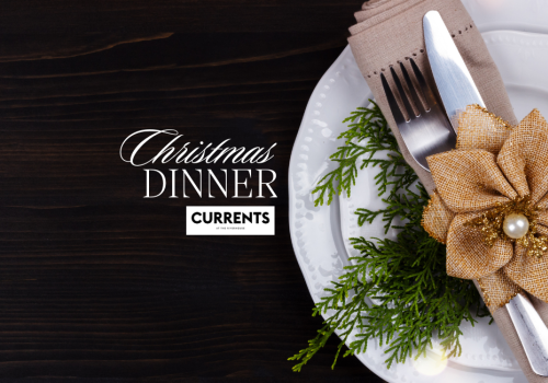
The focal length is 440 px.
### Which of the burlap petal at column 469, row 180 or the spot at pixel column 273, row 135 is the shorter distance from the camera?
It looks like the burlap petal at column 469, row 180 is nearer.

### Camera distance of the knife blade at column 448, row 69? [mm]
About 238 mm from the camera.

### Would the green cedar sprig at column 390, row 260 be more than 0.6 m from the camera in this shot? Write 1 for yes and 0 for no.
0

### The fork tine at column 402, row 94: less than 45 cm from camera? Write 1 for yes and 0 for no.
1

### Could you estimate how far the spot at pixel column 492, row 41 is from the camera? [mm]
About 265 mm.

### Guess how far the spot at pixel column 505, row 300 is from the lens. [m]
About 0.230 m.

